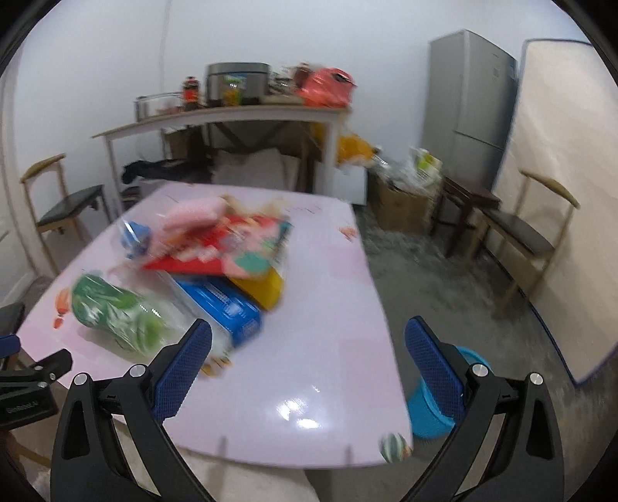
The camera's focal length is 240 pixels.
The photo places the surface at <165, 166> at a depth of 1.1 meters.
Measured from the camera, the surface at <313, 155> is 1.7 meters away.
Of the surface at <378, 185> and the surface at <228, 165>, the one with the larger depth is the surface at <378, 185>.
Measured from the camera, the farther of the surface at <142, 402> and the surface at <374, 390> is the surface at <374, 390>.
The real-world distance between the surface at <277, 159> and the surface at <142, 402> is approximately 1.5 meters.
